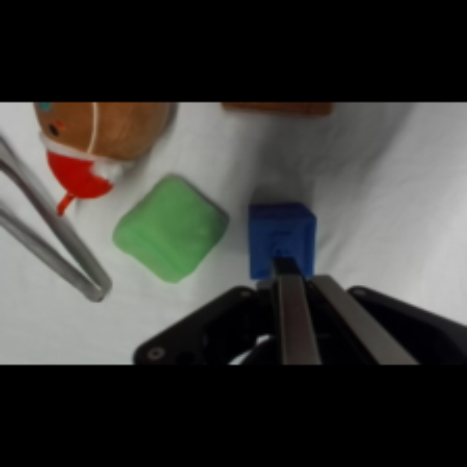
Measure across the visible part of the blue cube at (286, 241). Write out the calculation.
Actual size: about 5.5 cm
Opposite edges: (249, 241), (313, 241)
Size in the image = 313 - 249 = 64 px
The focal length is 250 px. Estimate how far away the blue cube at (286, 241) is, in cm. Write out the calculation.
Distance from the camera = focal length * actual size / size in the image = 250 * 5.5 / 64 = 21.5 cm
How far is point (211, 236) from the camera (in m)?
0.240
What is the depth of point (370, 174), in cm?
24.3
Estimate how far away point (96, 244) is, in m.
0.277
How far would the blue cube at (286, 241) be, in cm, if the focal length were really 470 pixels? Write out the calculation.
Distance from the camera = focal length * actual size / size in the image = 470 * 5.5 / 64 = 40.4 cm
